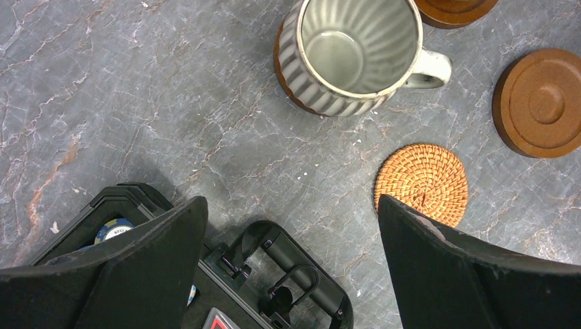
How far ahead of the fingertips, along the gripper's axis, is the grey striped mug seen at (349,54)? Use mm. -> It's 167 millimetres.
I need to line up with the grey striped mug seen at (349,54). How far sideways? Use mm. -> Probably 53 millimetres right.
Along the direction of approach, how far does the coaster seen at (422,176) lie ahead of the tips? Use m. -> It's 0.094 metres.
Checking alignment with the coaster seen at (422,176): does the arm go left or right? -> Should be right.
